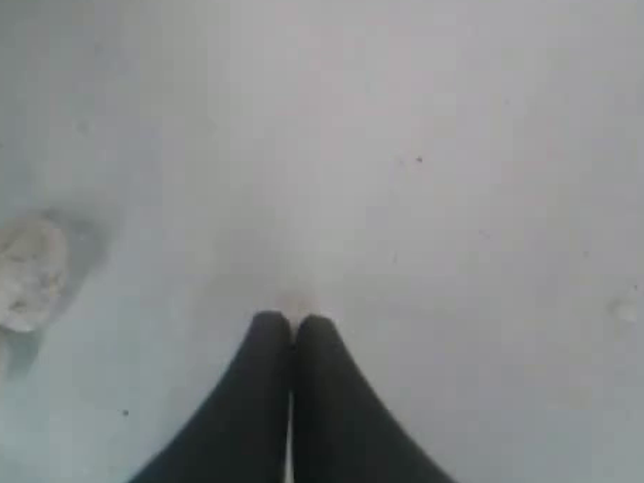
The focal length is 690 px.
Input: How far does the camera sit from the surface at (455, 96)?
Output: ~6 in.
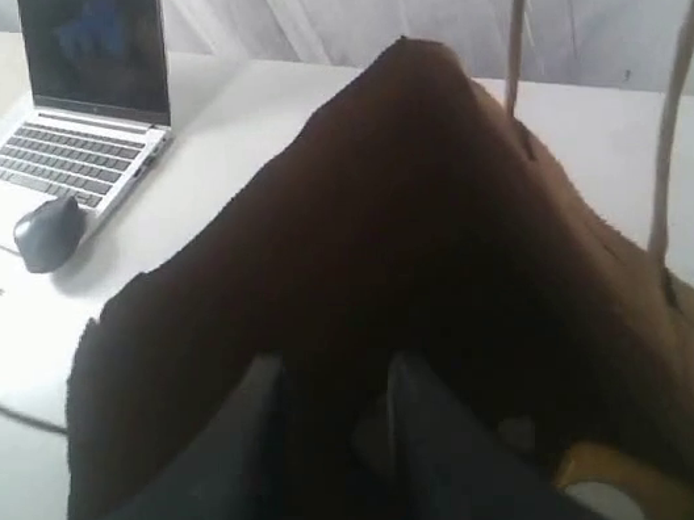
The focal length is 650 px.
Input: How far does the camera sit from the surface at (519, 92)?
Output: ~24 in.
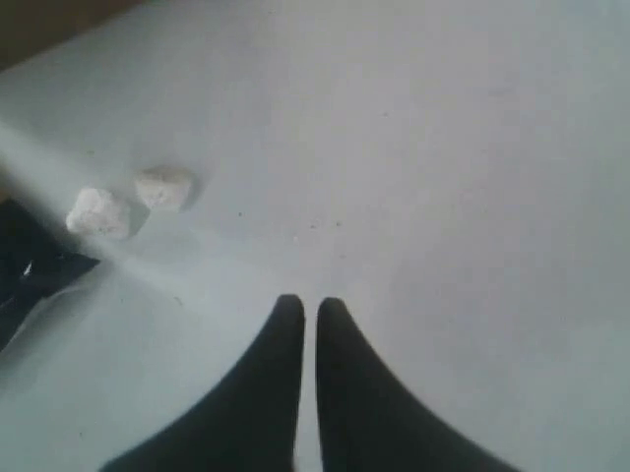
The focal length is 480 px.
Input: How far does the camera sit from the surface at (505, 220)?
Output: ~9 in.
